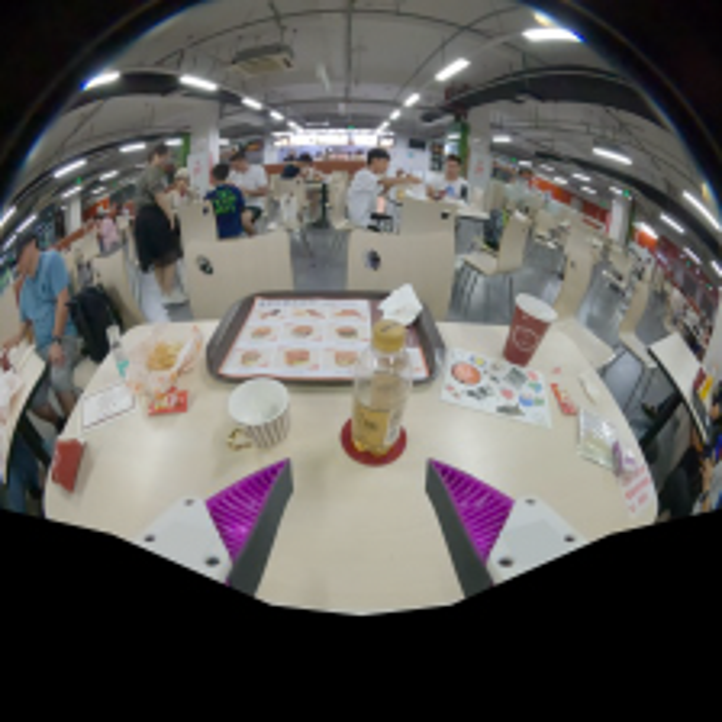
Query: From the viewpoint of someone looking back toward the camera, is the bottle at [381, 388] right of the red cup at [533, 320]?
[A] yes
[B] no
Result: A
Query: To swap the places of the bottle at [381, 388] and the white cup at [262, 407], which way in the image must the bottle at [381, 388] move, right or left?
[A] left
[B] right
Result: A
